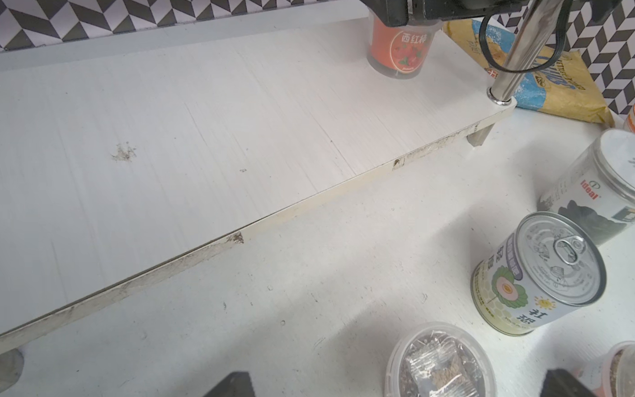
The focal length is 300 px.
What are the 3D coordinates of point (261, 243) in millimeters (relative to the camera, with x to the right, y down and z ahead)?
(-46, 40, 289)

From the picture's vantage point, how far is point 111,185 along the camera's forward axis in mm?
242

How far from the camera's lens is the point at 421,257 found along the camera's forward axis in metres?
0.282

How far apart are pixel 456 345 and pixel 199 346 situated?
7.26 inches

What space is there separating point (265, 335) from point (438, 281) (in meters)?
0.157

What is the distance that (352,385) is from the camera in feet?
0.741

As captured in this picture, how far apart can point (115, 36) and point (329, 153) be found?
344 millimetres

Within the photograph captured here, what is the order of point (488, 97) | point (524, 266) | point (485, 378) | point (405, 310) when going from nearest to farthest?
1. point (485, 378)
2. point (524, 266)
3. point (405, 310)
4. point (488, 97)

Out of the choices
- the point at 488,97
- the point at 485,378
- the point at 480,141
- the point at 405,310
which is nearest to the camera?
the point at 485,378

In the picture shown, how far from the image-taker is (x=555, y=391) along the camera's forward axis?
68 mm

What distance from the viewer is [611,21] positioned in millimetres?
442

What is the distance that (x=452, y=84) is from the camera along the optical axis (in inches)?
13.11

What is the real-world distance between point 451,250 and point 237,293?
0.661 feet

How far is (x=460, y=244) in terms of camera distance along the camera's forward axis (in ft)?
0.953

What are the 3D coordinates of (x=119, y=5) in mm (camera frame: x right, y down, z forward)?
(-229, -218, 433)

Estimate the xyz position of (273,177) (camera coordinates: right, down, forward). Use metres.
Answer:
(-0.031, -0.014, 0.251)

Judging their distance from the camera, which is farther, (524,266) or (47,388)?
(47,388)

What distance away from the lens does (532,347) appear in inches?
9.29

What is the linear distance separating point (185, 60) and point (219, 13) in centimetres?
20.9

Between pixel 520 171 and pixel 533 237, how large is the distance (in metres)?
0.182

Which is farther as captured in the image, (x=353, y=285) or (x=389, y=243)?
(x=389, y=243)

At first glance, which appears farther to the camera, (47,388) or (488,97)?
(488,97)

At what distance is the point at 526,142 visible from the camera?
14.91 inches
